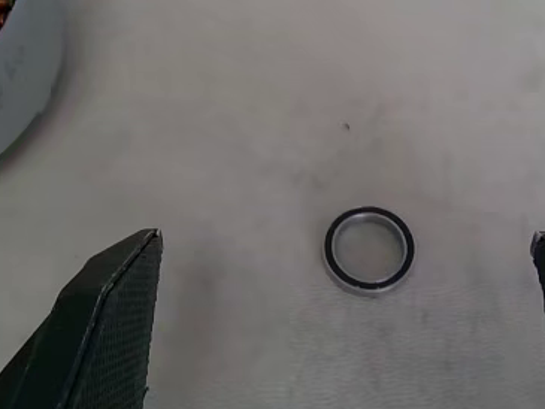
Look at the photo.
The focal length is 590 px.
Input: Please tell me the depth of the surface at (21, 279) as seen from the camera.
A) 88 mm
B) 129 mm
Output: B) 129 mm
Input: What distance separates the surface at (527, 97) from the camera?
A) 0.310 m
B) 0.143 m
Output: B) 0.143 m
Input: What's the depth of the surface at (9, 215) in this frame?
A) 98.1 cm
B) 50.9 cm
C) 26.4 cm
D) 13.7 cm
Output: D) 13.7 cm
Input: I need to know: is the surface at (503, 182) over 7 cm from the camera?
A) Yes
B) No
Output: A) Yes
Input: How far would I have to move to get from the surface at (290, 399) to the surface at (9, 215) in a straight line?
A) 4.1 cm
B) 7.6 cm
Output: B) 7.6 cm
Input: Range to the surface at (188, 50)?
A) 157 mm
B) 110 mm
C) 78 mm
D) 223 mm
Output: A) 157 mm
